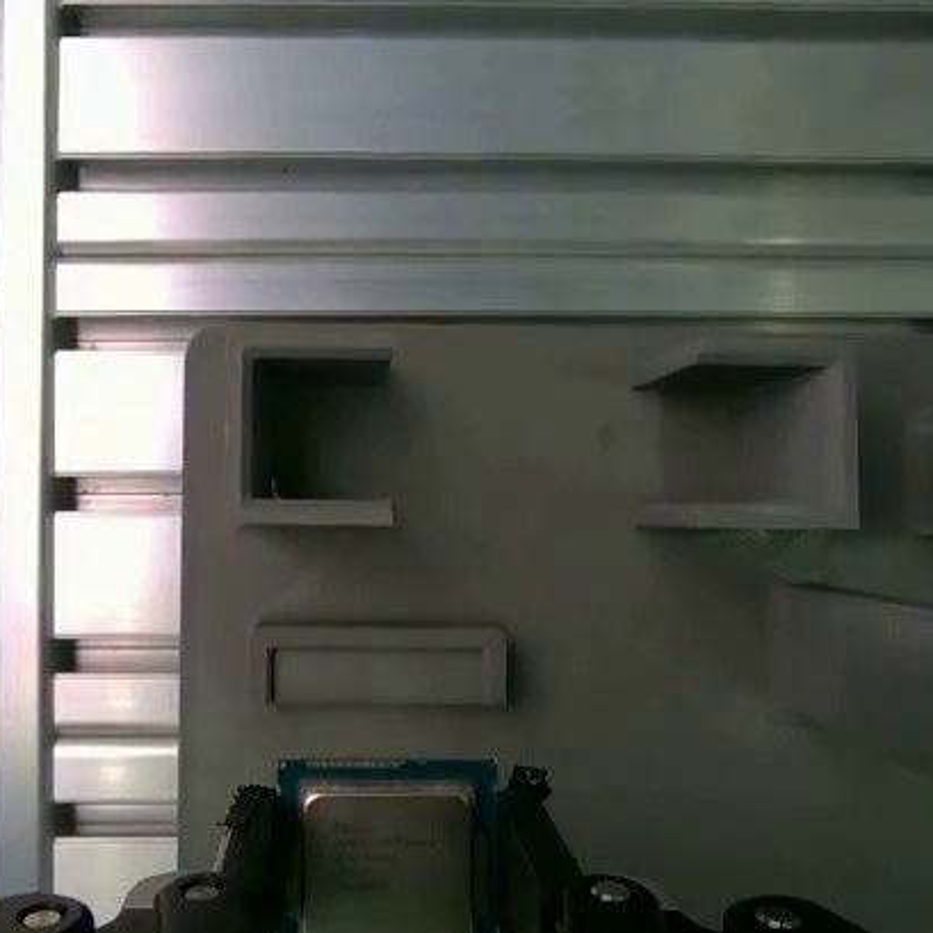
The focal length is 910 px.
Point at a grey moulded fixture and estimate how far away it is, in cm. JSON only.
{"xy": [758, 411], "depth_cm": 21.0}
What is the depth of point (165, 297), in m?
0.227
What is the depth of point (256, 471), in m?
0.188
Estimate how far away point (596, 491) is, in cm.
21.8
